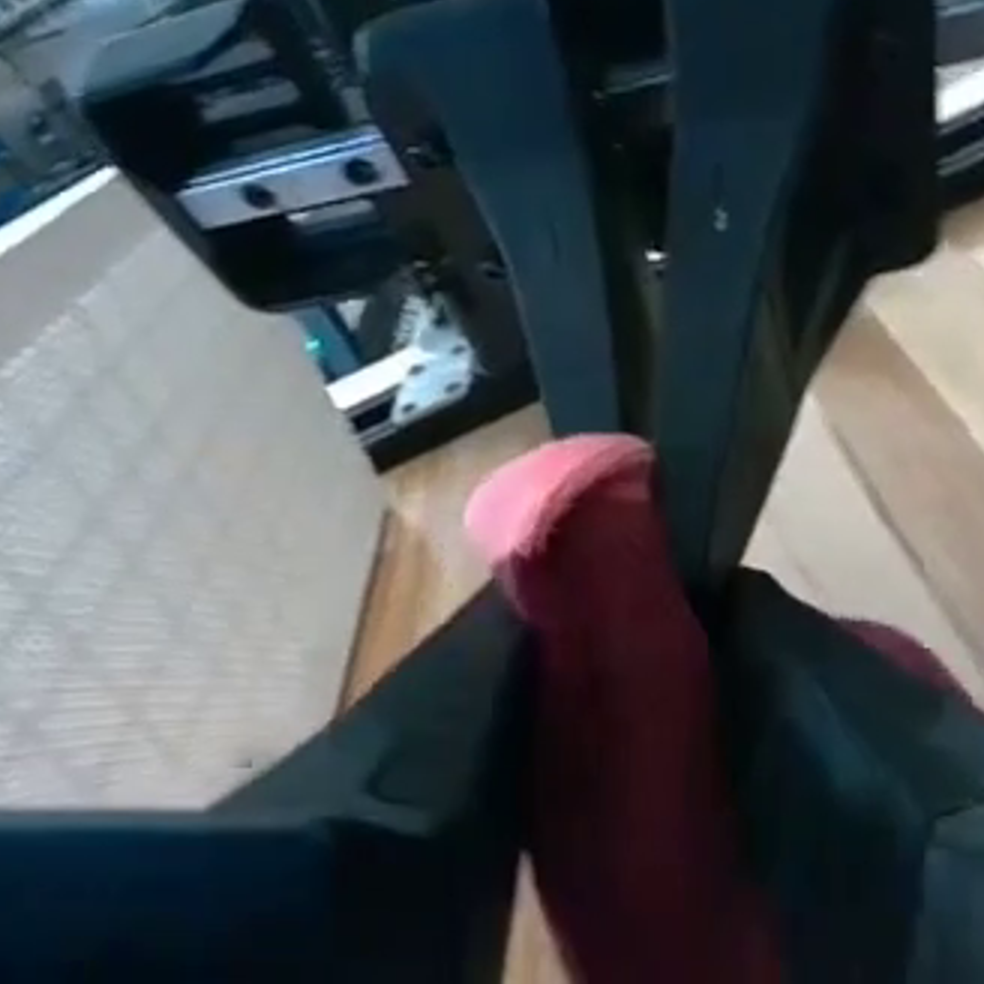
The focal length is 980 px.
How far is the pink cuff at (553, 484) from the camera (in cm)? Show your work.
Physical size ≈ 1.8 cm
Opposite edges: (474, 544), (621, 435)
Size in the image = √((621 - 474)² + (544 - 435)²) = 183 px
Depth = focal length × physical size / size in the image = 980 × 1.8 / 183 = 9.6 cm
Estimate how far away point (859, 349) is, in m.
0.441
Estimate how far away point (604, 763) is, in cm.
8.9
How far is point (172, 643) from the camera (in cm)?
31.1
